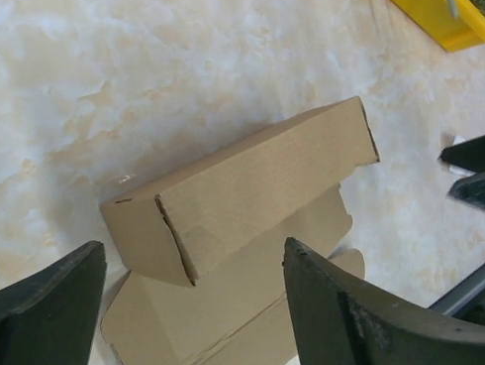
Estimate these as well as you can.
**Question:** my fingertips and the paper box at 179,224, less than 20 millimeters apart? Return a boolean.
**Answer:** False

